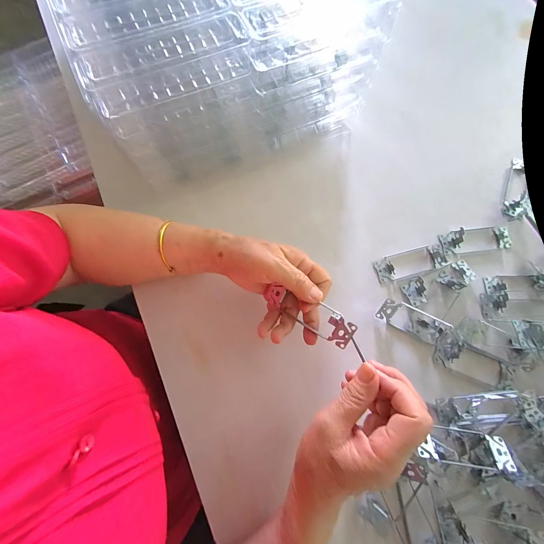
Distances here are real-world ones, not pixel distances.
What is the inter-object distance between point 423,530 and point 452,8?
0.86 meters

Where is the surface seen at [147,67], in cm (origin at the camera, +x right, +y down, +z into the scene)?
(-13.5, -22.1, 28.3)

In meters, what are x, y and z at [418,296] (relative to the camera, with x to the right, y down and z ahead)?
(0.206, 0.034, 0.367)

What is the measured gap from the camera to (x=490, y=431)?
1.019ft

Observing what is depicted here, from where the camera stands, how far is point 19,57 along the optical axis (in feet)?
2.38

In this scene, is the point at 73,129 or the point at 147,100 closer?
the point at 147,100

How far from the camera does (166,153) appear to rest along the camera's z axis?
1.101 ft

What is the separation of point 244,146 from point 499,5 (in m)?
0.59

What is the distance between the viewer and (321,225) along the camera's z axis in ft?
1.31

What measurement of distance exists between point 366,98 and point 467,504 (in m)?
0.59

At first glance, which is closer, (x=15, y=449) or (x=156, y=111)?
(x=15, y=449)

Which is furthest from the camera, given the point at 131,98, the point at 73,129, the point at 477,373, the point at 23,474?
the point at 73,129

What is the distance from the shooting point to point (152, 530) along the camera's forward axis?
0.704ft

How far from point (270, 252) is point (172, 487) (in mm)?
351

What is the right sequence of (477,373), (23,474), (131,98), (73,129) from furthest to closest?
(73,129), (477,373), (131,98), (23,474)

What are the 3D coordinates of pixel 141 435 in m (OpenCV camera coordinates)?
(-0.121, 0.151, 0.242)

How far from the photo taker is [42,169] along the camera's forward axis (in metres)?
0.66

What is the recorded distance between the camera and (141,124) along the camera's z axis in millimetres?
289

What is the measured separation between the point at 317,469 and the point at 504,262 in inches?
15.32

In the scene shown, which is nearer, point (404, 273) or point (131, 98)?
point (131, 98)

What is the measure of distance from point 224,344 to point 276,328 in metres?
0.10

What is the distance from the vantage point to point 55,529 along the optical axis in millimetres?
174

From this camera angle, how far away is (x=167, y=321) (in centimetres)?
37.1
